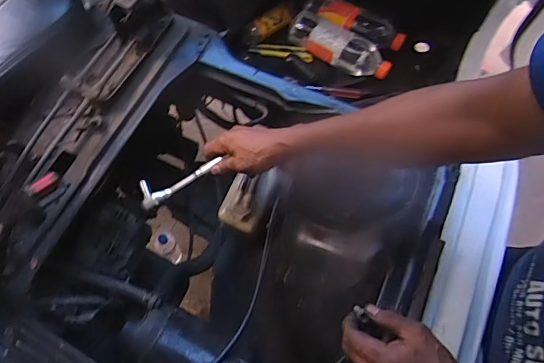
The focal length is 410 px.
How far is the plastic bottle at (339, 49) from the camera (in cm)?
98.8
